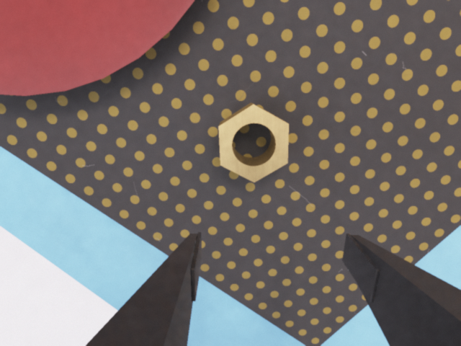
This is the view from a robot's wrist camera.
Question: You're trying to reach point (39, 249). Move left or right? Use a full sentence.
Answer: Horizontally, point (39, 249) is offset from the gripper to the left.

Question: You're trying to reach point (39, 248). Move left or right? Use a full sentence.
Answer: Horizontally, point (39, 248) is offset from the gripper to the left.

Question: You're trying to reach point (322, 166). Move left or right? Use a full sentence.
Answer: Horizontally, point (322, 166) is offset from the gripper to the right.

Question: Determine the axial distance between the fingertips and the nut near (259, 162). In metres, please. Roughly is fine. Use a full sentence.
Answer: The remaining forward travel before the fingers are even with the nut near (259, 162) is 0.05 m.

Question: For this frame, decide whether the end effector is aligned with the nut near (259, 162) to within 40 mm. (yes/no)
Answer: yes

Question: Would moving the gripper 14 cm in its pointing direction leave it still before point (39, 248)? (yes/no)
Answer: no

